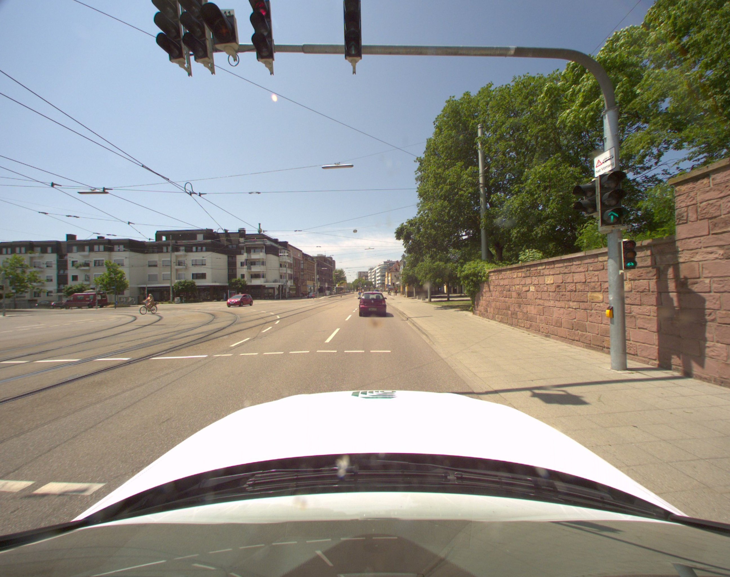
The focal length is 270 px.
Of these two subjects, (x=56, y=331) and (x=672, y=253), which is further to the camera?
(x=56, y=331)

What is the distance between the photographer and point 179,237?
58.6 m

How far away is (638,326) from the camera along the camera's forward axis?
4836 mm

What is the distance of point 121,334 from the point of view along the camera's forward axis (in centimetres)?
1189

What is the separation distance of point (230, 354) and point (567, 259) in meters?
8.70

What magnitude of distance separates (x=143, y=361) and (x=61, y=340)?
7.49m

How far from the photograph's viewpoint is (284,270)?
66.4 meters

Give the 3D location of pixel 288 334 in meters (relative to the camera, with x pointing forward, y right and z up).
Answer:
(10.14, -3.02, -1.74)

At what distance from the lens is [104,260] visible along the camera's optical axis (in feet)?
170

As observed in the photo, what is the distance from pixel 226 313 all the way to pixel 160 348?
50.0 ft

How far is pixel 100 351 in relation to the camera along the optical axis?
816 cm

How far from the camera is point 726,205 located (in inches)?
140

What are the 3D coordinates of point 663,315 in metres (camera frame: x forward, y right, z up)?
(4.41, 4.75, -0.46)

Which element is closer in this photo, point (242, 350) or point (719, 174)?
point (719, 174)

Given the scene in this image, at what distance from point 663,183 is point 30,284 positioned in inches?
2919

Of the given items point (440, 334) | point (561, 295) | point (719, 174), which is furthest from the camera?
point (440, 334)

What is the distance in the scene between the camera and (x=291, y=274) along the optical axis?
71464mm

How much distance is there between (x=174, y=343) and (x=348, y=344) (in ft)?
20.3

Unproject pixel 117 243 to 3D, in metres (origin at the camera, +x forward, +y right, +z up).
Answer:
(52.30, -48.29, 8.12)

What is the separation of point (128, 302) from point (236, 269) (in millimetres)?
19329

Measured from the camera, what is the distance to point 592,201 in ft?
14.7

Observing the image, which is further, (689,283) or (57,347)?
(57,347)

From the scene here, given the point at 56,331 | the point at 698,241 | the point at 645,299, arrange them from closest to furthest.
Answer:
the point at 698,241, the point at 645,299, the point at 56,331
